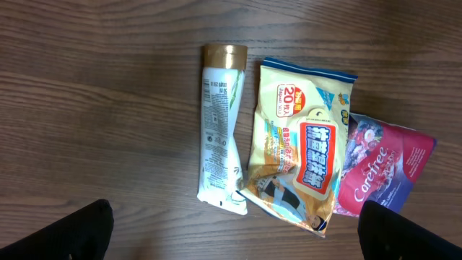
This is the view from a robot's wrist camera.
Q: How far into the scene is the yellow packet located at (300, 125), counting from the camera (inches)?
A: The camera is 11.0 in from the yellow packet located at (300, 125).
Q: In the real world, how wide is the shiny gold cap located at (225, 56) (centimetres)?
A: It's about 2.4 cm across.
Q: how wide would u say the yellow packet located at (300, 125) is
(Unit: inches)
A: Roughly 4.4 in.
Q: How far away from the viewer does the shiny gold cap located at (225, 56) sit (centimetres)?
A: I'd estimate 24.6 cm.
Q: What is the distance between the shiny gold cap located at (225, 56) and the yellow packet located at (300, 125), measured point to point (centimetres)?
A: The distance is about 11.9 cm.
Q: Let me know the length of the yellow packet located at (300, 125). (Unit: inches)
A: 7.3 in end to end.
